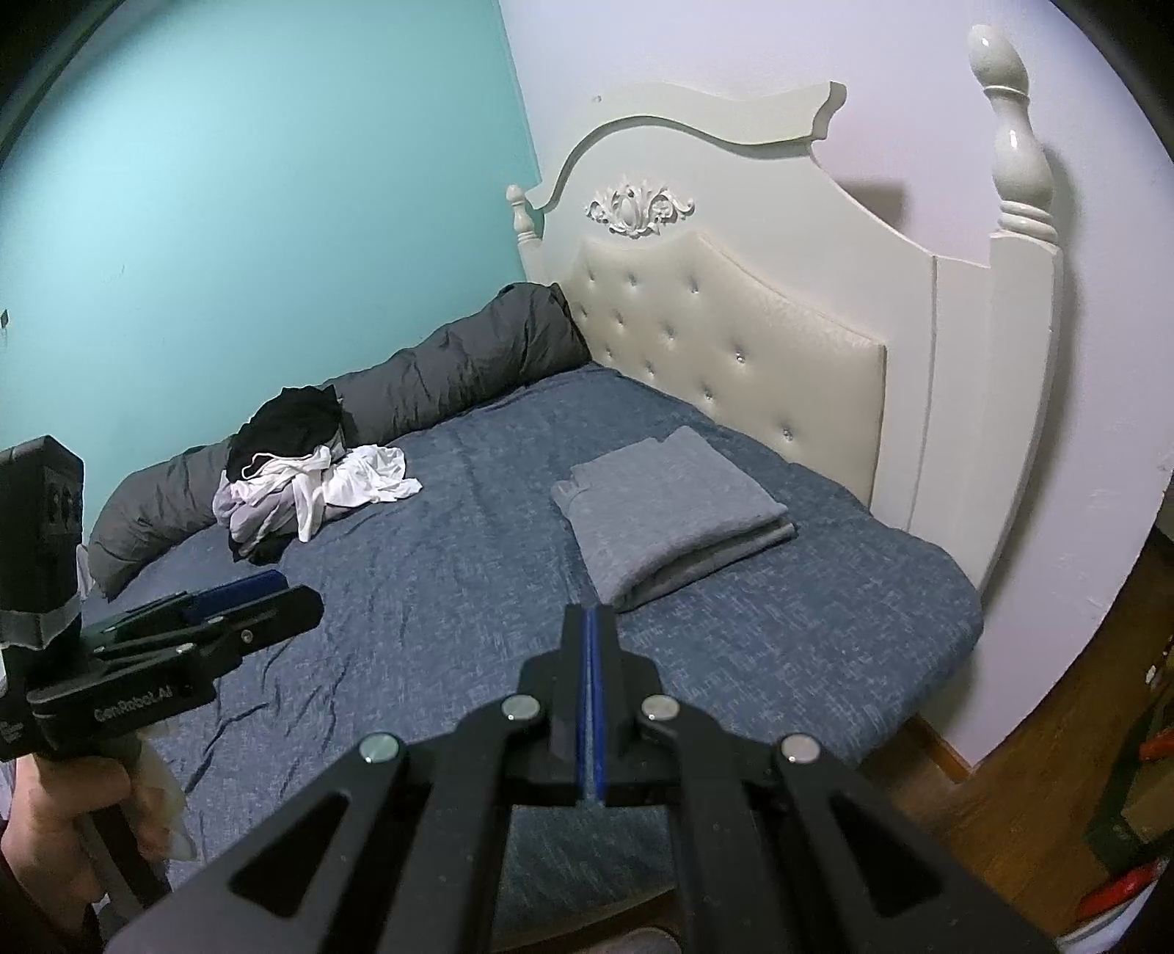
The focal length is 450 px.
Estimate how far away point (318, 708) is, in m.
0.453
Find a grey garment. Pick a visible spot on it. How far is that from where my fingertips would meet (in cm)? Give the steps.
Where the fingertips would meet: pixel (589, 626), depth ≈ 12.9 cm
Grey garment: pixel (658, 514), depth ≈ 52.0 cm
Forward = object depth - fingertip depth = 52.0 - 12.9 = 39.1 cm
Right of the fingertips ≈ 8.4 cm
Down from the fingertips ≈ -2.2 cm
Distance = √(forward² + right² + down²) = √(39.1² + 8.4² + (-2.2)²) = 40.1 cm
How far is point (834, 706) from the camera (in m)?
0.302
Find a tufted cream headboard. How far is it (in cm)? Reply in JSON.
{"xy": [715, 266], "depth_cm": 56.8}
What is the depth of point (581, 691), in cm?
9.0
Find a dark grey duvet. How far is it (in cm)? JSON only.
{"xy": [829, 634], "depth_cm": 36.1}
